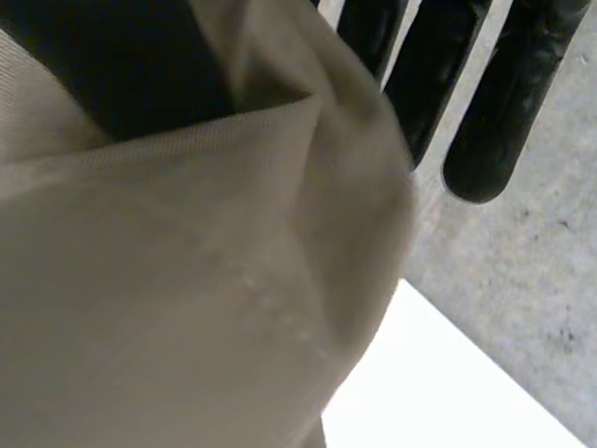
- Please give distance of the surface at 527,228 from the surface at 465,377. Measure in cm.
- 17.2 centimeters
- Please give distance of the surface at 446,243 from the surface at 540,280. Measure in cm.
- 11.1 centimeters
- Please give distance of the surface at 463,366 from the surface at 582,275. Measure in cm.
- 15.4 centimeters
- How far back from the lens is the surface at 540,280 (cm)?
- 56.7 centimeters
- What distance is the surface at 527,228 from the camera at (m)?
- 0.573 meters
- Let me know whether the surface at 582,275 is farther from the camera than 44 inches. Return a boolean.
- false
